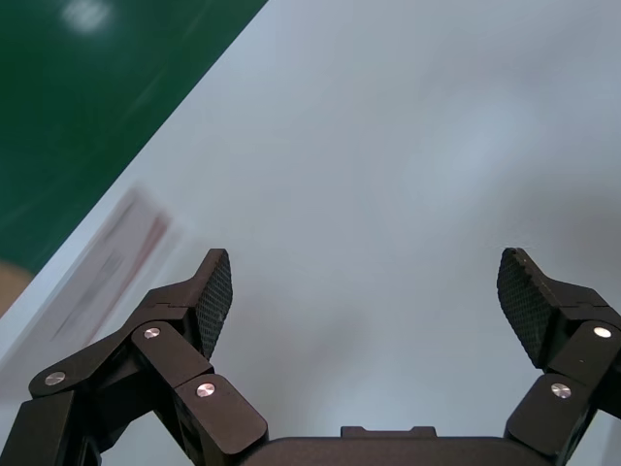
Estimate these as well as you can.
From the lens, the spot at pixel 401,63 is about 539 millimeters away.
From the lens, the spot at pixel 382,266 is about 465 millimeters away.
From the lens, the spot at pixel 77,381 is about 94 millimeters away.
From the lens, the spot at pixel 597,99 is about 557 millimeters away.
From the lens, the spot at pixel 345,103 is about 514 millimeters away.
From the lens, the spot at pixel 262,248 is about 453 millimeters away.
